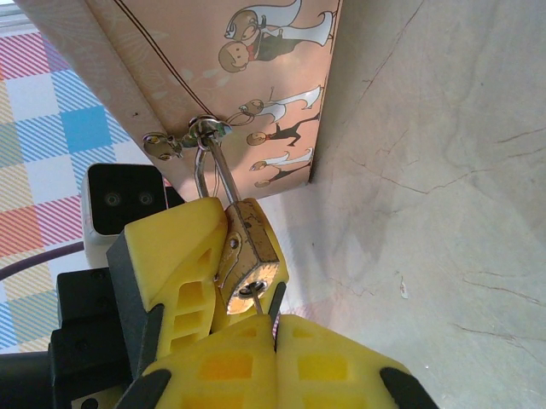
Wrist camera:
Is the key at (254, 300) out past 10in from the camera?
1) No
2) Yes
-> 1
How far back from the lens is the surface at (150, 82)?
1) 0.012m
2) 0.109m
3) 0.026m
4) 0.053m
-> 2
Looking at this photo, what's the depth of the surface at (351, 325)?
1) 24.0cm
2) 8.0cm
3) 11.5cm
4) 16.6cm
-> 1
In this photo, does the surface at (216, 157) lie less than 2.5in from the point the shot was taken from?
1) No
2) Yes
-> 1
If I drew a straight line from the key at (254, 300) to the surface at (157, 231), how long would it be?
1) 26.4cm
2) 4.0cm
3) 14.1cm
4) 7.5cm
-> 2
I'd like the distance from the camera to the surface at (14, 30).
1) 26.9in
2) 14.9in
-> 1
